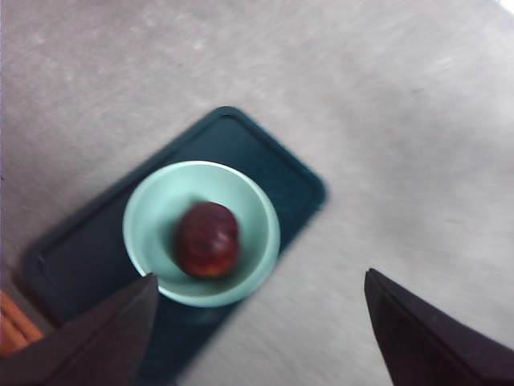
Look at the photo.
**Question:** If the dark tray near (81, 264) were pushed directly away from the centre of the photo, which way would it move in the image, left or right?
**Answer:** left

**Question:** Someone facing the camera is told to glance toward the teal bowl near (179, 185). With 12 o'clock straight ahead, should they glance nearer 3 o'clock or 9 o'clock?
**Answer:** 3 o'clock

